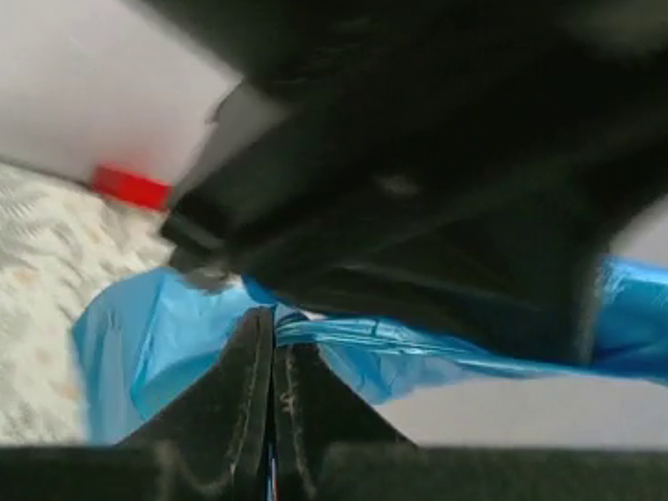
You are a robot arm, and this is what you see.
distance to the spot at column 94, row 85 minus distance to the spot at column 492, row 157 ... 624 mm
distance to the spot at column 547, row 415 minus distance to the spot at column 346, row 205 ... 531 mm
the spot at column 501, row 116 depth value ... 83 mm
